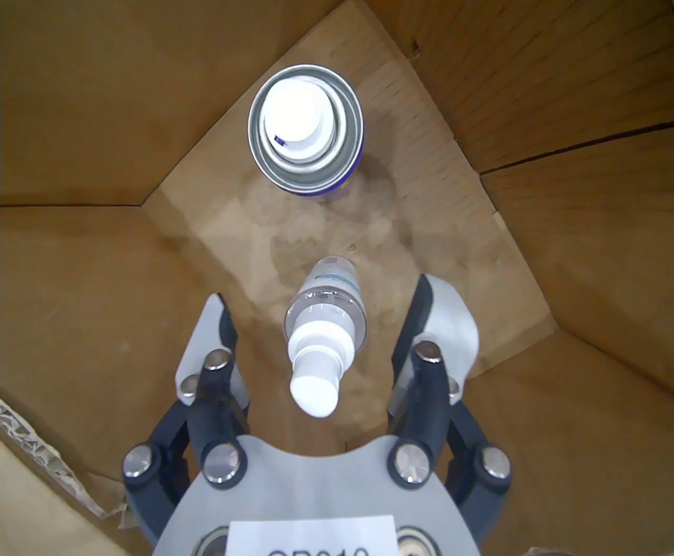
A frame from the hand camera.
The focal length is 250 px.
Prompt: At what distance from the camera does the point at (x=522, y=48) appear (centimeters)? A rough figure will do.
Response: around 9cm

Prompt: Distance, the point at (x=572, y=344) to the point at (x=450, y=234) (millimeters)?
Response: around 123mm

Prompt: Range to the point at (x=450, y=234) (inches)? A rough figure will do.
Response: around 7in

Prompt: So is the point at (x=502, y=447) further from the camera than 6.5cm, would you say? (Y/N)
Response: Y

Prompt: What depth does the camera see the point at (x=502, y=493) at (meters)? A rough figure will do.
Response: around 0.06m

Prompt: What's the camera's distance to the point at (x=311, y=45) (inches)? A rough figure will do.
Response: around 6in

